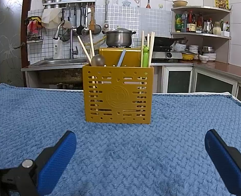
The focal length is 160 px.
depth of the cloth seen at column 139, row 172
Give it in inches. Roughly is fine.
approximately 9 in

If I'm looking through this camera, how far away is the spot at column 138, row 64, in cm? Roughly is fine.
approximately 39 cm

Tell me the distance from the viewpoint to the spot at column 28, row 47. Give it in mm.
approximately 1537 mm

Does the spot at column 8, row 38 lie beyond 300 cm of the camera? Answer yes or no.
no

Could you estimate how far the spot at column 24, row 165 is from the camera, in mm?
approximately 64 mm

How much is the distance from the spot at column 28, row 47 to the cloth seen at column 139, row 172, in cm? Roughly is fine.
approximately 186 cm

